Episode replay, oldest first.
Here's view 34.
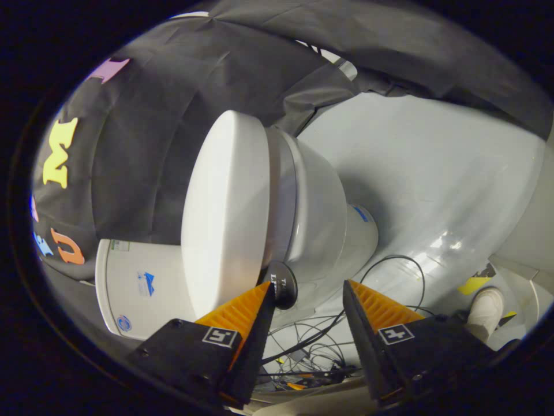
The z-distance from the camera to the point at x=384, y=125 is 487 millimetres.
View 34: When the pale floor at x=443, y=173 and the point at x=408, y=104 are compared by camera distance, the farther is the point at x=408, y=104.
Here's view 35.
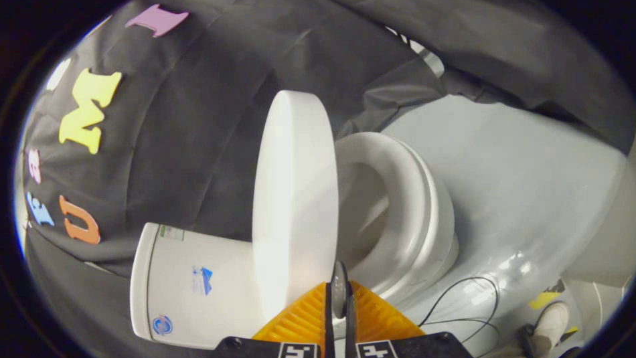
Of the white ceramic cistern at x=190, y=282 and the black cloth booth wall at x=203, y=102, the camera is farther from the black cloth booth wall.
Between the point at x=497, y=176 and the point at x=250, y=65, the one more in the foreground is the point at x=497, y=176.
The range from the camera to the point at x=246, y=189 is 1068 millimetres.
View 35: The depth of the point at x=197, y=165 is 878 millimetres.
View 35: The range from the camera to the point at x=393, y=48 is 714 millimetres.
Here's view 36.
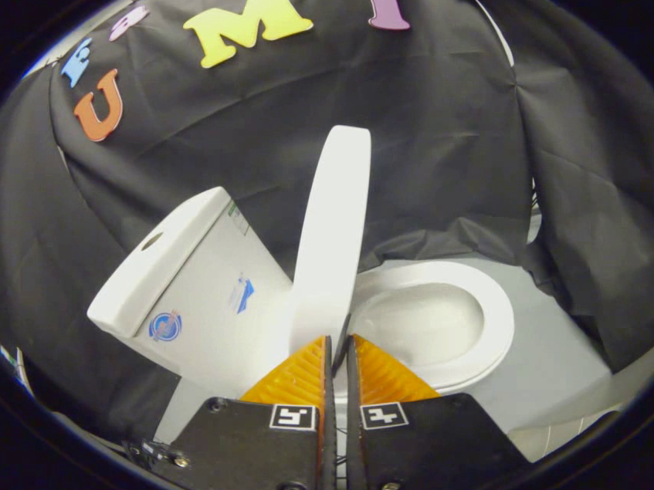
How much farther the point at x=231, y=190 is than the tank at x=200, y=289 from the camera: 616 millimetres.
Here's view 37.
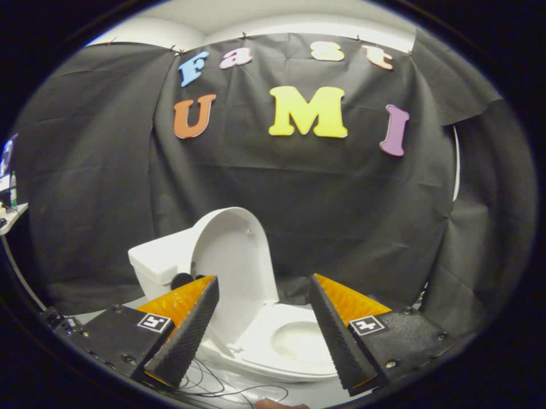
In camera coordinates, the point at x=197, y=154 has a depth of 1021 millimetres.
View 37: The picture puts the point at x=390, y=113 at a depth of 686 millimetres.
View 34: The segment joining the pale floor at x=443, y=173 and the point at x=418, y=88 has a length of 333 millimetres.
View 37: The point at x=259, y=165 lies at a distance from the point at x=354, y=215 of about 601 millimetres.
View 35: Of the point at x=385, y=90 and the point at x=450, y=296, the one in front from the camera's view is the point at x=450, y=296.
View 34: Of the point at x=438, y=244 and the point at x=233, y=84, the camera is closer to the point at x=438, y=244.
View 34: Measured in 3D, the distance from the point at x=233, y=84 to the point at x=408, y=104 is 746 millimetres.
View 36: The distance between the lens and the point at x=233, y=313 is 405 millimetres.
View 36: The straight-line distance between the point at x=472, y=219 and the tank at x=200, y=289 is 1116 millimetres.
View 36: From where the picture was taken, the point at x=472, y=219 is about 1011 millimetres away.
